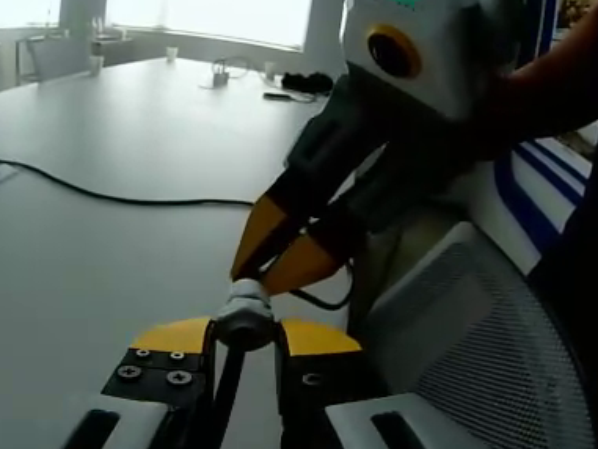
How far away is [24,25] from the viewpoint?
2291 mm

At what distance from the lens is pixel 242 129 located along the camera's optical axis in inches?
33.50

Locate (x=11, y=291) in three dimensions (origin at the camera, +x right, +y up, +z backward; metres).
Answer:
(-0.301, -0.089, -0.255)

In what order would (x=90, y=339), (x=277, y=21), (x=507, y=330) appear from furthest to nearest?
(x=277, y=21) → (x=90, y=339) → (x=507, y=330)

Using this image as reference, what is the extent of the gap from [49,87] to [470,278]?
4.376 feet

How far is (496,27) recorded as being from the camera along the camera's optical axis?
102 millimetres

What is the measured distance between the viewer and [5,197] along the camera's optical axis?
366 millimetres

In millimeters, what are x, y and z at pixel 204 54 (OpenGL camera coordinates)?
(-701, 1303, -2235)

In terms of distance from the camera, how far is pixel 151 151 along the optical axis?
614 mm

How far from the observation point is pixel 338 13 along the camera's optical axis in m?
1.909

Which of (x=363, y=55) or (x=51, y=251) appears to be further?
(x=51, y=251)

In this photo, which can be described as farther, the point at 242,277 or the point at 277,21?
the point at 277,21

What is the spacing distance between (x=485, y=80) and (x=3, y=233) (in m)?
0.513

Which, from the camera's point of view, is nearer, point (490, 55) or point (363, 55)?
point (490, 55)

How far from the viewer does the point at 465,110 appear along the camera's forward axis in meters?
0.128

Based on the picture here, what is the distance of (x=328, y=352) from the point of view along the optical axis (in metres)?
0.095

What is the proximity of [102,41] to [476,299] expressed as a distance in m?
3.000

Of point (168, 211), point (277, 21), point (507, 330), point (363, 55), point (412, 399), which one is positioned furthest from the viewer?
point (277, 21)

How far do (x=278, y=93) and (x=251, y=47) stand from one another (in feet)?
3.639

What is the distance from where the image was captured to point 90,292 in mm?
300

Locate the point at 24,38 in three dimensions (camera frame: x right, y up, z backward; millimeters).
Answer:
(-2940, 1937, -2242)

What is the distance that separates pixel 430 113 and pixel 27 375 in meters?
0.353

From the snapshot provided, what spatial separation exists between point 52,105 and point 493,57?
103.6 centimetres
